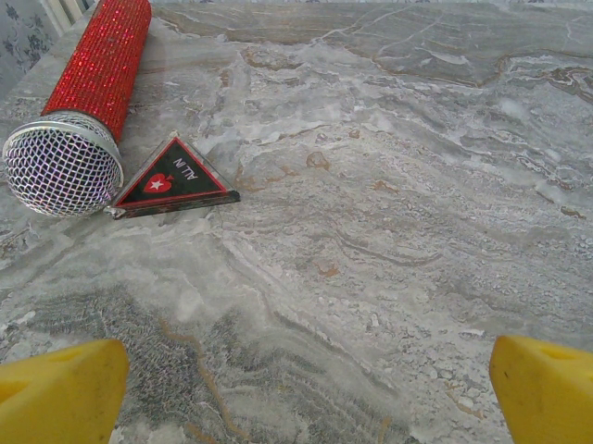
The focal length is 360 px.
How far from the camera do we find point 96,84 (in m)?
0.208

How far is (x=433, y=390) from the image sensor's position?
13.9cm

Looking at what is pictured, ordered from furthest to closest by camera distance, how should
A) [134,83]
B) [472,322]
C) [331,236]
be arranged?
[134,83] > [331,236] > [472,322]

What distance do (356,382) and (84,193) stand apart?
15.4 cm

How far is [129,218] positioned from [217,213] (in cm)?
4.8

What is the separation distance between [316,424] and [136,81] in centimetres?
26.5

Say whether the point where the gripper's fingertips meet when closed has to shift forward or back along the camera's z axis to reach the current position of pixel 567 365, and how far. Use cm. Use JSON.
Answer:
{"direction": "back", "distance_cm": 2.1}

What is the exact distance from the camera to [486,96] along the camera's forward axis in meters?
0.253

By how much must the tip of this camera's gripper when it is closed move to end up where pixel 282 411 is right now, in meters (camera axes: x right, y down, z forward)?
(-0.008, 0.036, 0.044)

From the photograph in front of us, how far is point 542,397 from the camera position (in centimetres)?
7.4

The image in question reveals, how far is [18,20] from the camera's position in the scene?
1.123 ft

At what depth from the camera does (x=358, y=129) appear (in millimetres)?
234

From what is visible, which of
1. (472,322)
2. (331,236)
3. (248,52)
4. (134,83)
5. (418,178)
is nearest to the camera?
(472,322)

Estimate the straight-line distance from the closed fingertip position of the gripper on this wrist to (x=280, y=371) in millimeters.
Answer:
59

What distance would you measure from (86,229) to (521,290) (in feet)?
0.713

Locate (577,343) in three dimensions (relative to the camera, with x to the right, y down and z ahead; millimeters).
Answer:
(114, 50, 149)

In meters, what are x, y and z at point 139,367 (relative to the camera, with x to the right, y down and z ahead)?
(-0.066, 0.060, 0.148)

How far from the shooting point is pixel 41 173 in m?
0.166

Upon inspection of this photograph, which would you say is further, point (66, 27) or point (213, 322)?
point (66, 27)

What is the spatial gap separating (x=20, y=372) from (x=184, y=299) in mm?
93

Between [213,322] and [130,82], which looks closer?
[213,322]

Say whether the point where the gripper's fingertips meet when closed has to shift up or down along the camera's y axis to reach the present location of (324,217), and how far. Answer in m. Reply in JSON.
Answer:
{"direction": "up", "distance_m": 0.038}

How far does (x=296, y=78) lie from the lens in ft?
0.893

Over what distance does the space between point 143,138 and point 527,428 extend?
240 millimetres

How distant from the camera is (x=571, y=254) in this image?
17.4cm

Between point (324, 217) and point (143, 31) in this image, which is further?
point (143, 31)

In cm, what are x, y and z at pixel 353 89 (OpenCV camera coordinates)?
(3.8, -9.6, 26.2)
